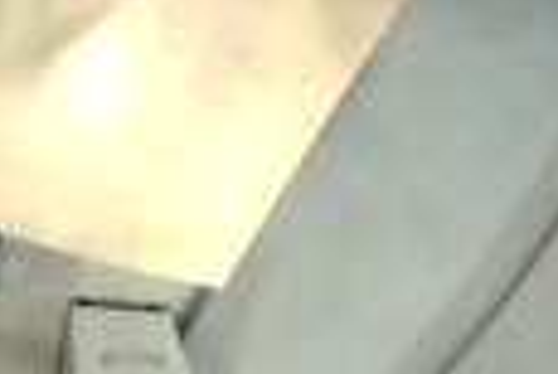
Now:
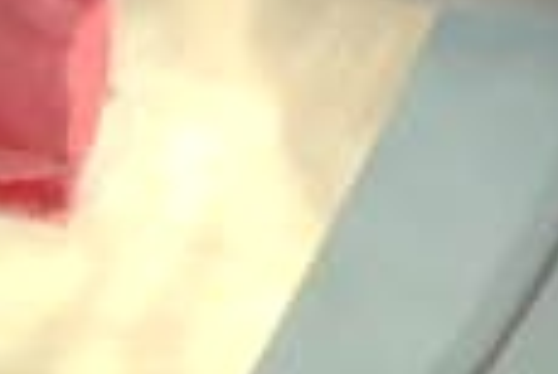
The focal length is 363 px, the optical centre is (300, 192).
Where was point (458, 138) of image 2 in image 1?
[484, 86]
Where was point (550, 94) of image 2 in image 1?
out of view
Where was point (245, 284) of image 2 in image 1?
[264, 116]
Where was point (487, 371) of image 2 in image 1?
[497, 318]
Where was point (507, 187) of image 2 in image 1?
[528, 131]
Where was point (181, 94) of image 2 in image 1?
out of view
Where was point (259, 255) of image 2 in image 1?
[282, 87]
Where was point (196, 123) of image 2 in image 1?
out of view
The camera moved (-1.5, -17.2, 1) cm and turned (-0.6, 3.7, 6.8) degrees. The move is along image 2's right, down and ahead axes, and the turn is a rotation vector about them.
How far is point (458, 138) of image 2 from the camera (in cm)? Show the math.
Match in image 1: (484, 86)
Lens distortion: too large to triangulate
Depth by eye ≈ 76.2 cm
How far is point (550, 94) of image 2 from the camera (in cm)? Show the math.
Match in image 1: out of view, so can't triangulate
Depth by eye ≈ 63.5 cm
